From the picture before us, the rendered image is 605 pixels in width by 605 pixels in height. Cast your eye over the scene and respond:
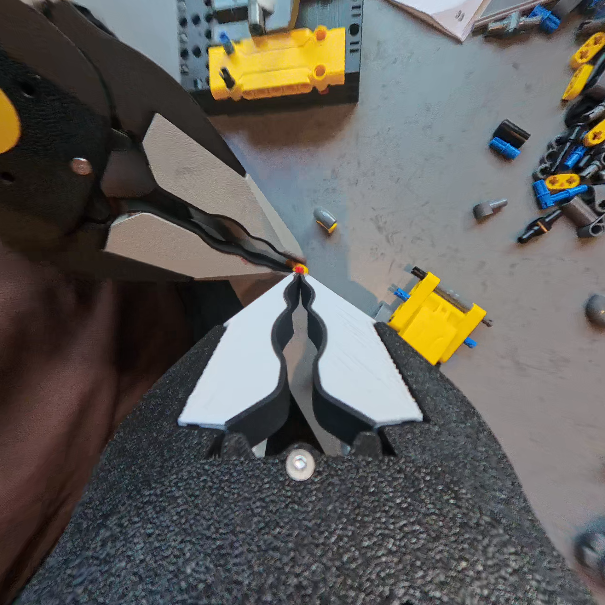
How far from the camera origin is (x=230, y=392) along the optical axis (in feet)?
0.232

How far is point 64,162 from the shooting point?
0.312 feet

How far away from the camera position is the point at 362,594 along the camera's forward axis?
0.037 m

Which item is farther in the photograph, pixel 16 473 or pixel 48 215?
pixel 16 473

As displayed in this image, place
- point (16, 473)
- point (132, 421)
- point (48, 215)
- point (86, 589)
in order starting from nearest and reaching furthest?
point (86, 589), point (132, 421), point (48, 215), point (16, 473)

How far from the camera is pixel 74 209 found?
10.3 cm

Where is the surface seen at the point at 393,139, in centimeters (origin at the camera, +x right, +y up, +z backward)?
(5.6, 10.0, -15.6)

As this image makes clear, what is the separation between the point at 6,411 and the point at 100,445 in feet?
0.201

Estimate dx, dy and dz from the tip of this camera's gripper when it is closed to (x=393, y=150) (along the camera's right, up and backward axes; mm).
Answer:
(56, 80, -4)

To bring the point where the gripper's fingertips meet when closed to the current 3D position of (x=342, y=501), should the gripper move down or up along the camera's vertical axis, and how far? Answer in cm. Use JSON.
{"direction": "down", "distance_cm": 5.0}

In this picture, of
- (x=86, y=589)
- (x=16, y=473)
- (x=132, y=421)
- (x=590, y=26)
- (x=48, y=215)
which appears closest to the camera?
(x=86, y=589)

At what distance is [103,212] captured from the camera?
0.364ft

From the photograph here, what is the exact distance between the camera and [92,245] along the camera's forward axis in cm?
11.5

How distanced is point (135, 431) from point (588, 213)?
0.728ft

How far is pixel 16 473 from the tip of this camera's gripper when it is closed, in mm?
214

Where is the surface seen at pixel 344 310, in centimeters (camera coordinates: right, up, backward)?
(1.8, -0.3, -10.5)

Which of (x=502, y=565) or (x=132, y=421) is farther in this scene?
(x=132, y=421)

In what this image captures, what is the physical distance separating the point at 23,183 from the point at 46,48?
0.045 meters

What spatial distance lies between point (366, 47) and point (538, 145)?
0.115 metres

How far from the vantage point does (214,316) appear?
28.5cm

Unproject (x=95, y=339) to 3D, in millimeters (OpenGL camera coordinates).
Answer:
(-166, -29, -203)

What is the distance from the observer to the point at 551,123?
0.141 meters

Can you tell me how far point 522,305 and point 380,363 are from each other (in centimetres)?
13.0

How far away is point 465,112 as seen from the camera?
147mm

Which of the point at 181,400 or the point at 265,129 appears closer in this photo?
the point at 181,400

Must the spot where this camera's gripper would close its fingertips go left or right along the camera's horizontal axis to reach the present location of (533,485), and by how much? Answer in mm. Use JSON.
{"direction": "right", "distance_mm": 146}

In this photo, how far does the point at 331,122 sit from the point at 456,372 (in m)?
0.179
